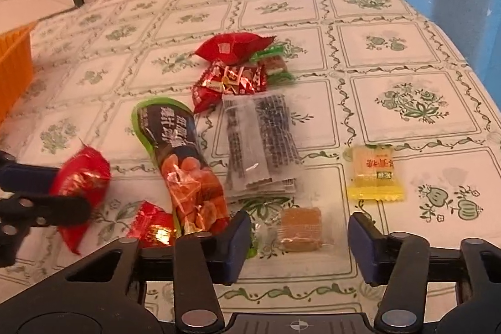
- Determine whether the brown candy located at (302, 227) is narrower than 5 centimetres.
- Yep.
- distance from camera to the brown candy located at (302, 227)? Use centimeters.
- Roughly 16.9 centimetres.
